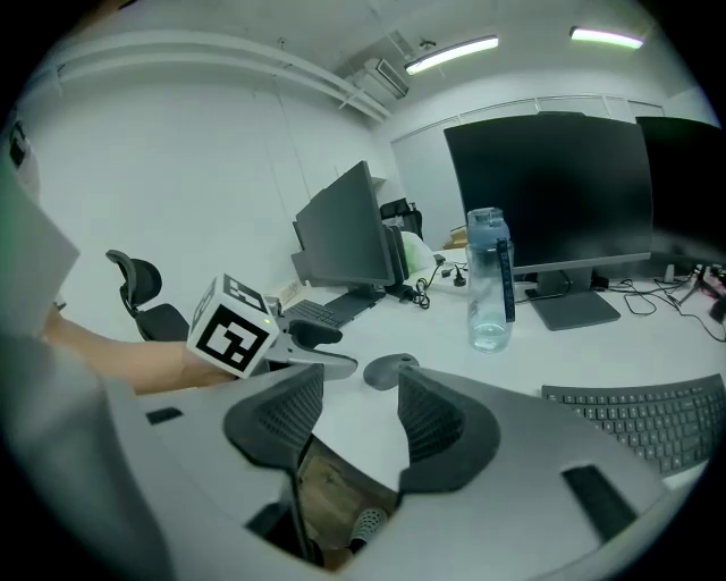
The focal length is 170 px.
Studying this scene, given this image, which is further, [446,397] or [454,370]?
[454,370]

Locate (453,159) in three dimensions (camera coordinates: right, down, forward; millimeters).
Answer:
(179, -247, 272)

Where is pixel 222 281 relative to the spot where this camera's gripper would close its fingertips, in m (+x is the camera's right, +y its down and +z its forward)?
(-0.125, -0.055, 0.029)

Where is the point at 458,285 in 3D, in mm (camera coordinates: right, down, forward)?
(306, 4, 505)

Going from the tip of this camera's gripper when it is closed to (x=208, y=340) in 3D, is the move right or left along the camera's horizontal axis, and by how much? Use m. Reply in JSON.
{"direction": "left", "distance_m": 0.129}

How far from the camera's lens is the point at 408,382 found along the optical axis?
9.2 cm

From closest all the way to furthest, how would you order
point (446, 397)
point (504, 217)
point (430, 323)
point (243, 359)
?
point (446, 397), point (243, 359), point (504, 217), point (430, 323)

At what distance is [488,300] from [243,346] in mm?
340

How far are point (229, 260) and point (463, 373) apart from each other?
1376 mm

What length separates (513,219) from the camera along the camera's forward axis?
262 mm

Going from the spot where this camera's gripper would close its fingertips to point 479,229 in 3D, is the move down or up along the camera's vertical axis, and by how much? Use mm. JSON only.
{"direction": "up", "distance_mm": 136}

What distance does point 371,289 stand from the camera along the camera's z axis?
0.659 metres

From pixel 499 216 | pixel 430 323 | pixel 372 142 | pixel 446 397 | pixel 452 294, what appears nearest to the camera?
pixel 446 397

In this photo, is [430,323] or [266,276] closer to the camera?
[430,323]

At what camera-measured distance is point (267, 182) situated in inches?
47.65

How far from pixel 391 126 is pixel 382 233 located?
310.8 centimetres

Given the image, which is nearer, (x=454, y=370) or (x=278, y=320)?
(x=278, y=320)

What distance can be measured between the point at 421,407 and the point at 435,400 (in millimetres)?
16

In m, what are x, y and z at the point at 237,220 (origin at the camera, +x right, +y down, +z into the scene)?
(-0.917, -0.465, 1.048)

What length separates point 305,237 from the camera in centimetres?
77.8

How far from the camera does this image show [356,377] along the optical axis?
32.7 centimetres

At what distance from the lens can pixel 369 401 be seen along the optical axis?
0.266 meters

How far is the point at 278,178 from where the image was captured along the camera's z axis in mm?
1285

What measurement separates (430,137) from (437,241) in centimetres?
164.4

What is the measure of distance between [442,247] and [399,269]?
7.685 feet

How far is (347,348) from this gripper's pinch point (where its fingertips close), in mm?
342

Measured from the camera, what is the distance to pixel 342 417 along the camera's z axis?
247 mm
